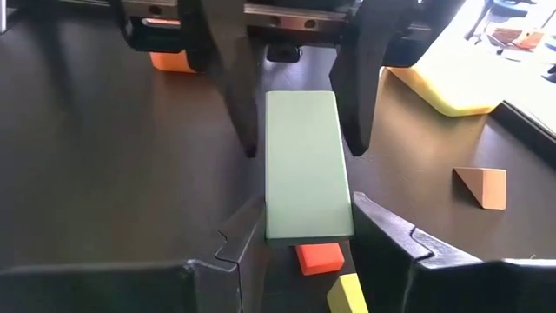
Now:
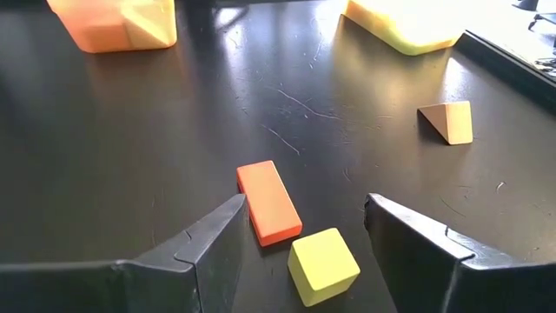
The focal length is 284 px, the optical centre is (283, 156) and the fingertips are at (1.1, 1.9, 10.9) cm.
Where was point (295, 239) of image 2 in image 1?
[338, 274]
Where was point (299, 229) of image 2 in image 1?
[339, 266]
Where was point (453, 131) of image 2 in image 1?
[488, 196]
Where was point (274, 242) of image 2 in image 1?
[314, 273]
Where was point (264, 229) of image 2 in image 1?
[308, 260]
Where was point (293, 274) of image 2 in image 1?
[331, 307]
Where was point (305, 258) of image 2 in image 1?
[350, 294]
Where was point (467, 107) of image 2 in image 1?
[503, 175]
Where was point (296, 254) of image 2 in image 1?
[343, 289]
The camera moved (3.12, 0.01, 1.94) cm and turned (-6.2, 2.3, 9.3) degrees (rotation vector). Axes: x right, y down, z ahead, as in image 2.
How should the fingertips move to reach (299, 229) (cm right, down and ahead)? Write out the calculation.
Same point in image 1: (339, 266)
Lens distortion: small
Corrected for the turn = (339, 266) rotated by (6.2, -2.3, -9.3) degrees = (340, 222)
Shift in x = 340 - 299 = 41 px
Pixels from centre = 340 - 283 = 57 px
Depth = (focal length · move right - pixels from centre · move ahead) / shift = (284 · 3.12 - 57 · 1.94) / 41 = (886.08 - 110.58) / 41 = 775.5 / 41 = 18.9 cm
Right of the camera = (x - centre x) · depth / focal length = (299 - 283) · 18.9 / 284 = 1.1 cm
Down from the camera = (y - centre y) · depth / focal length = (229 - 156) · 18.9 / 284 = 4.9 cm
Offset = (right, down, depth) - fingertips = (1.1, 4.9, 18.9) - (1.1, 1.9, 10.9) = (0.0, 3.0, 8.0) cm
Would closing now pinch that exact spot? no
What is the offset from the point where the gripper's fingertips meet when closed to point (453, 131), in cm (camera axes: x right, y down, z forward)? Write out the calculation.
Same point in image 1: (488, 196)
Lens distortion: small
Corrected for the turn = (488, 196) rotated by (6.2, -2.3, -9.3) degrees = (472, 133)
Shift in x = 472 - 453 = 19 px
Pixels from centre = 472 - 283 = 189 px
Depth = (focal length · move right - pixels from centre · move ahead) / shift = (284 · 3.12 - 189 · 1.94) / 19 = (886.08 - 366.66) / 19 = 519.42 / 19 = 27.3 cm
Right of the camera ≈ 16.5 cm
Down from the camera ≈ -2.4 cm
Offset = (right, down, depth) - fingertips = (16.5, -2.4, 27.3) - (1.1, 1.9, 10.9) = (15.4, -4.3, 16.4) cm
Would closing now pinch that exact spot? no
